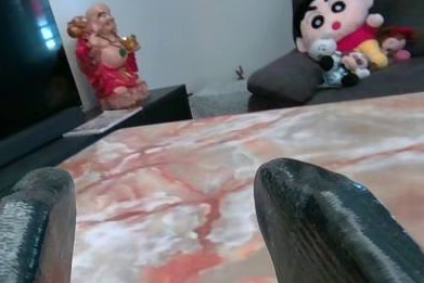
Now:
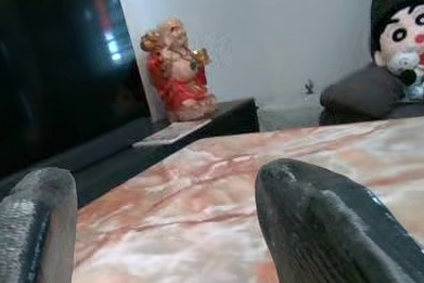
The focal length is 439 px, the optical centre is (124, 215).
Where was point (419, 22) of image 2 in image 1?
[334, 9]
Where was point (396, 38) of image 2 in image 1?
[315, 25]
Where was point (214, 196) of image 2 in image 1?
[120, 192]
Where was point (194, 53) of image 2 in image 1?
[123, 40]
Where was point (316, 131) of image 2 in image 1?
[228, 120]
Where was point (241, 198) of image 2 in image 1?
[144, 194]
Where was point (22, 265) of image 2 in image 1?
on the gripper
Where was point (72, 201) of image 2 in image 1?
on the gripper
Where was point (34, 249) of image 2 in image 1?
on the gripper
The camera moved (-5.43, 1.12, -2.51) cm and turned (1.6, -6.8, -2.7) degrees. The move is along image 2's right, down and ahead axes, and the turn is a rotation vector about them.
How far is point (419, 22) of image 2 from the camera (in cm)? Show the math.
In image 1: (334, 9)
Lens distortion: small
With the camera's turn undone = (334, 9) rotated by (-1.6, 6.8, 2.7) degrees = (409, 22)
Disparity in x = 409 - 419 = -10 px
Pixels from centre = 409 - 124 = 285 px
Depth = (focal length · move right - pixels from centre · move ahead) / disparity = (439 · (-5.43) - 285 · (-2.51)) / (-10) = (-2383.77 - (-715.35)) / (-10) = -1668.42 / (-10) = 166.8 cm
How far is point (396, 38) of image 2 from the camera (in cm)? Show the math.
In image 1: (315, 25)
Lens distortion: small
With the camera's turn undone = (315, 25) rotated by (-1.6, 6.8, 2.7) degrees = (387, 39)
Disparity in x = 387 - 396 = -9 px, too small to triangulate
Depth by eye ≈ 170.7 cm
